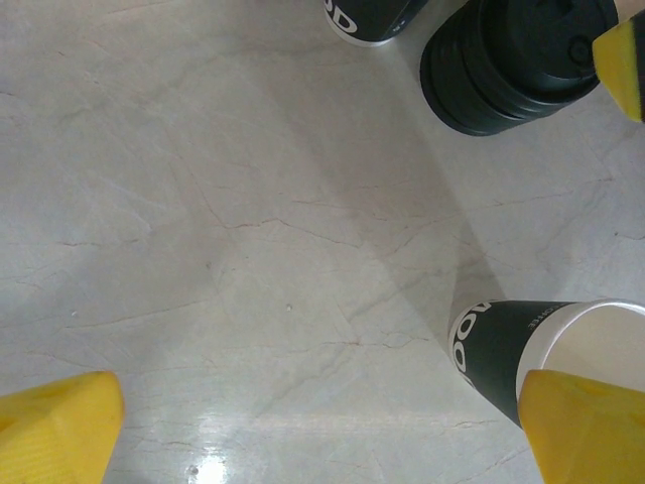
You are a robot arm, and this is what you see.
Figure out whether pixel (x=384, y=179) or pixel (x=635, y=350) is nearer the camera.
pixel (x=635, y=350)
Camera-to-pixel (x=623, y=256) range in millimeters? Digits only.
308
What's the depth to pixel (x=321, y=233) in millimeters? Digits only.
275
